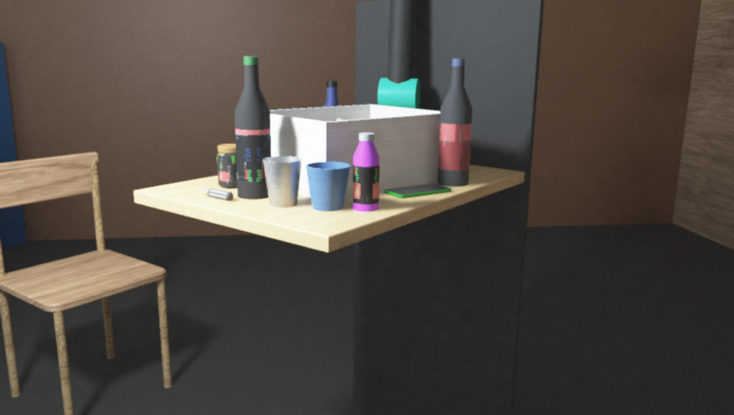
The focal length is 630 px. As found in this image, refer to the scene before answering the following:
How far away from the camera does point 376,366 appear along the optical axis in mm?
2206

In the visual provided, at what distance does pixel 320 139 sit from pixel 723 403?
1924 mm

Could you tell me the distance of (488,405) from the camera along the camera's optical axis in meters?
1.95

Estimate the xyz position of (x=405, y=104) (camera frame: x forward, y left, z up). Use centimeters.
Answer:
(179.3, -10.8, 29.1)

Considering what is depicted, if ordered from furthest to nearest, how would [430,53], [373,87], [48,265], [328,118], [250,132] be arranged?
[48,265], [373,87], [430,53], [328,118], [250,132]

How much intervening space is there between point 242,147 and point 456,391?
1.12 meters

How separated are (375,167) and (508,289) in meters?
0.76

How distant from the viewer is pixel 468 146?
152.5 cm

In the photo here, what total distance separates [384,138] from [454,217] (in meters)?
0.55

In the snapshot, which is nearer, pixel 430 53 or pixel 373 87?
pixel 430 53

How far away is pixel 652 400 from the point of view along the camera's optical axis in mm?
2343

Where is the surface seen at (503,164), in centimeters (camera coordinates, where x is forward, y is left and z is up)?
(177.6, -38.1, 12.1)

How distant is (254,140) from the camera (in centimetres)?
134.3

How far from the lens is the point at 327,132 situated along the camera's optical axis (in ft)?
4.36

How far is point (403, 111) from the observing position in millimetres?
1695

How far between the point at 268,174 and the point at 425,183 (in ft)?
1.44

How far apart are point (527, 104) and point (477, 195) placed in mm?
341

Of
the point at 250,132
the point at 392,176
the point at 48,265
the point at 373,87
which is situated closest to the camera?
the point at 250,132

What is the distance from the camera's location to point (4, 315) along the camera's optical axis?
7.333 ft

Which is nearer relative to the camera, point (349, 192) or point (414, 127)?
point (349, 192)

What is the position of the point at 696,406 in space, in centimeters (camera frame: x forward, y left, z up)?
(230.7, -119.7, -72.4)

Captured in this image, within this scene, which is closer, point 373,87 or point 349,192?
point 349,192

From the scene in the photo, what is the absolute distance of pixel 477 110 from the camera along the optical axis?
1.79 meters
